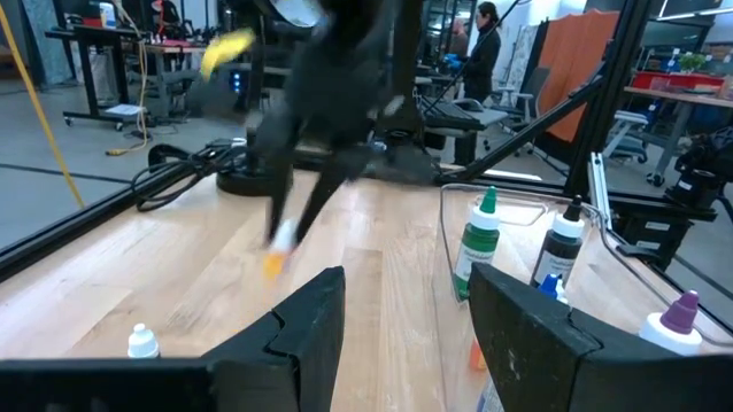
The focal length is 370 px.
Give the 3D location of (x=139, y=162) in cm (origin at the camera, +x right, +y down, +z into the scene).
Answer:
(-184.3, -35.4, 301.4)

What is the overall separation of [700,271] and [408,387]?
2.916 m

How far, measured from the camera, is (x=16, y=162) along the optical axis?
2.787m

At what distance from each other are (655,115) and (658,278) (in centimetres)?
449.2

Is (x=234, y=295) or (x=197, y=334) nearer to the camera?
(x=197, y=334)

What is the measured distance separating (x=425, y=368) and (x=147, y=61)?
4318mm

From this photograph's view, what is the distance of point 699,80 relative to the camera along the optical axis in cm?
322.5

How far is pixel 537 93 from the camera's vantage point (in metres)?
3.978

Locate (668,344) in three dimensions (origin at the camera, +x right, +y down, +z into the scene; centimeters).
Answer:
(18.4, 8.5, 22.2)

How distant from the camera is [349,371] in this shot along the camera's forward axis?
0.299 meters

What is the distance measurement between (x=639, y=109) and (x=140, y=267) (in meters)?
5.085

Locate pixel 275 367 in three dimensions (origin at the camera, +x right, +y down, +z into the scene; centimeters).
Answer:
(-1.3, 2.3, 5.2)

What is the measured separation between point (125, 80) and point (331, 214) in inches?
163.19

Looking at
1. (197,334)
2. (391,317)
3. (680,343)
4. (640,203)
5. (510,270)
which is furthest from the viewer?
(640,203)

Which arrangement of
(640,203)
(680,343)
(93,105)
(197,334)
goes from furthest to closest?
(93,105) → (640,203) → (197,334) → (680,343)

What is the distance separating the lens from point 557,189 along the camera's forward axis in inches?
30.49

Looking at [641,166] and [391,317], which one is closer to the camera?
[391,317]

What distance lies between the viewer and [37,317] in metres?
0.313

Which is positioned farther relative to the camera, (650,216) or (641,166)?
(641,166)

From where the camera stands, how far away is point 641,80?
3805 mm

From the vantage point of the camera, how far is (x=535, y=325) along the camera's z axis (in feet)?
0.227

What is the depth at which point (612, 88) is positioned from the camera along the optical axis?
66.1 cm

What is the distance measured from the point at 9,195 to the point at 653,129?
5628 mm
